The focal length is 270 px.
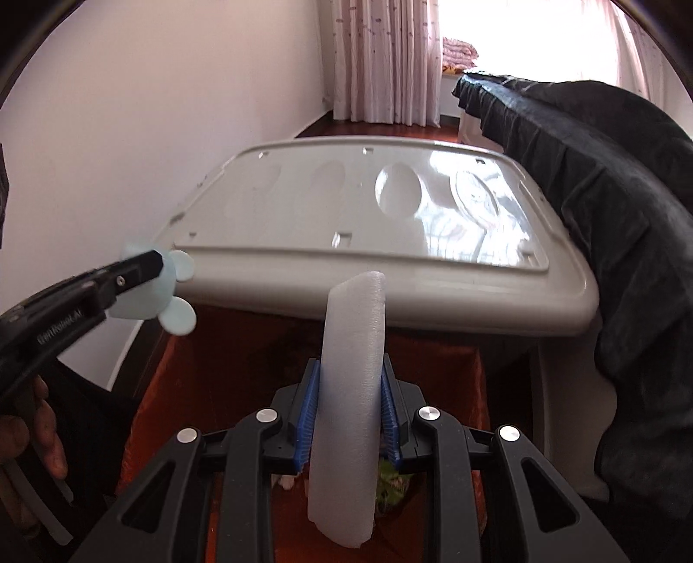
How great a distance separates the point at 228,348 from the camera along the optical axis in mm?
353

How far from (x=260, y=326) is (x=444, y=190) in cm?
32.4

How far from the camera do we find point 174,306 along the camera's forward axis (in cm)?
17.2

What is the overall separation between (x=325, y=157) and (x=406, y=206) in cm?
22.5

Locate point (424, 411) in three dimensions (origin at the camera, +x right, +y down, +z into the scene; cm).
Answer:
(2.3, 3.4, 7.4)

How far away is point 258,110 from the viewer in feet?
3.01

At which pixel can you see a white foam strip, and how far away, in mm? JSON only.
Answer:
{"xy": [351, 390], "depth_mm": 98}

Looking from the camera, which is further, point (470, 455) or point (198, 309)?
point (198, 309)

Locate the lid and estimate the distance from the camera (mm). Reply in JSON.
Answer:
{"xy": [390, 225], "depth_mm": 309}

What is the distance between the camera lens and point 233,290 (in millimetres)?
257

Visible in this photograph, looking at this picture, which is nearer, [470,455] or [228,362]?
[470,455]

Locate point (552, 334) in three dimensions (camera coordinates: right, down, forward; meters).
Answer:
(0.214, 0.035, 0.218)

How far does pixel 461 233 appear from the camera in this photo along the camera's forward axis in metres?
0.30

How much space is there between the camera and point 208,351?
1.099 feet

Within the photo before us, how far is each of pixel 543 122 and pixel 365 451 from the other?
616mm

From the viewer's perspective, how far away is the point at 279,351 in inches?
13.06

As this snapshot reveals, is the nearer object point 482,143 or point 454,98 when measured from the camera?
point 482,143

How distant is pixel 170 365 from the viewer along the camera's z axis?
263 millimetres

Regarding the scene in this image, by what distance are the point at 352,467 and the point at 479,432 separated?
0.159 feet
